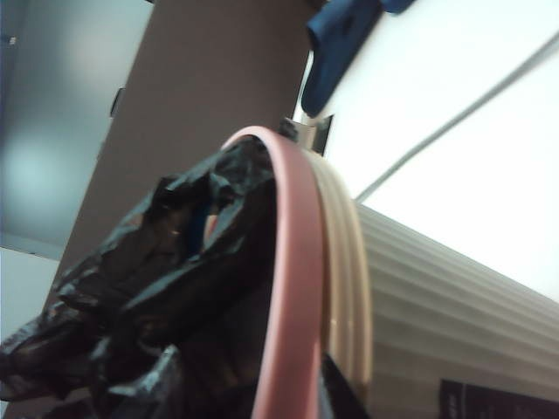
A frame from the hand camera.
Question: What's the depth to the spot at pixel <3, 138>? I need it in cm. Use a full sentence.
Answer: From where the picture was taken, the spot at pixel <3, 138> is about 485.8 cm away.

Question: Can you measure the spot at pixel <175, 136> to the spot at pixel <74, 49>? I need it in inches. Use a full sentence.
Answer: The distance of the spot at pixel <175, 136> from the spot at pixel <74, 49> is about 206.2 in.

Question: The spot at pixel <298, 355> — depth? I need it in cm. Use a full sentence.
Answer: From the lens, the spot at pixel <298, 355> is about 10.8 cm away.

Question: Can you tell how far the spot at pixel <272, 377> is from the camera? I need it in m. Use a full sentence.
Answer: The spot at pixel <272, 377> lies at roughly 0.103 m from the camera.

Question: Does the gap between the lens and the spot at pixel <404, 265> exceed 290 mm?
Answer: No.

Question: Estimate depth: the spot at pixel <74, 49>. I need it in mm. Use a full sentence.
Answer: From the lens, the spot at pixel <74, 49> is about 4959 mm away.

